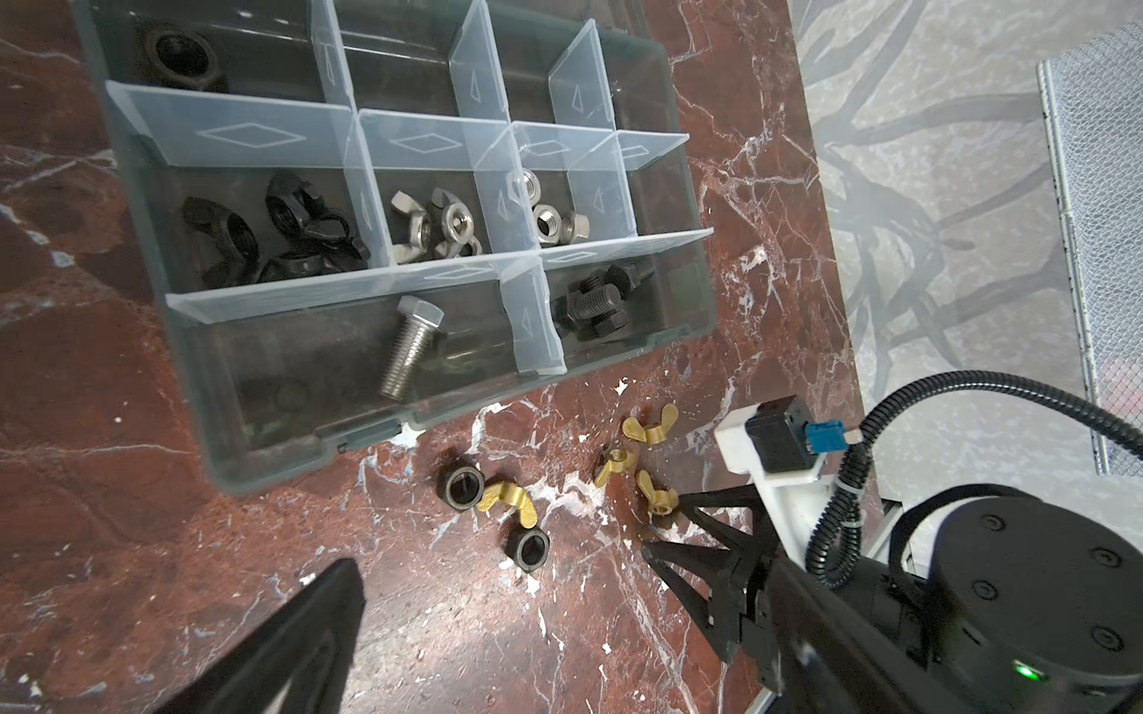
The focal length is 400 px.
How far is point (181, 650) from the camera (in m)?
0.169
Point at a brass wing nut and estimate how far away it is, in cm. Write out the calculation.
Pixel: (649, 435)
Endpoints: (627, 436), (677, 418)
Size in pixels = sqrt((677 - 627)^2 + (436 - 418)^2) = 53 px
Real size: about 4.4 cm
Depth = focal length * real size / size in pixels = 400 * 4.4 / 53 = 33.2 cm
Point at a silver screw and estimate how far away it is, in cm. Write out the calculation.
Pixel: (422, 313)
Endpoints: (383, 395), (424, 301)
Size in pixels = sqrt((424 - 383)^2 + (395 - 301)^2) = 103 px
Real size: about 5.0 cm
Depth = focal length * real size / size in pixels = 400 * 5.0 / 103 = 19.4 cm
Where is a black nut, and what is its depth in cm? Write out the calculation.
Pixel: (530, 544)
Endpoints: (513, 531), (545, 563)
Size in pixels = sqrt((545 - 513)^2 + (563 - 531)^2) = 45 px
Real size: about 2.9 cm
Depth = focal length * real size / size in pixels = 400 * 2.9 / 45 = 25.8 cm
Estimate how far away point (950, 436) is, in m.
0.525
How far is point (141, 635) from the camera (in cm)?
16.3
